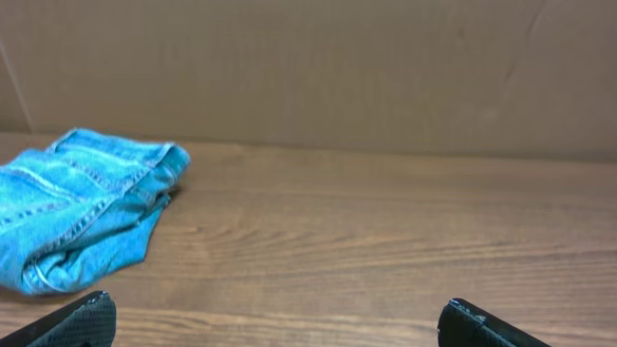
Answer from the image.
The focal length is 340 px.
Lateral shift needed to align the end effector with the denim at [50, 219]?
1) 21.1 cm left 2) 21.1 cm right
1
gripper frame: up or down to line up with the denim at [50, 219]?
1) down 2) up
1
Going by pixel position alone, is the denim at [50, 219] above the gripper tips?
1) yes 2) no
1
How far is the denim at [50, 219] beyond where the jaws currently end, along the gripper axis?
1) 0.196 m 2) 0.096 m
1
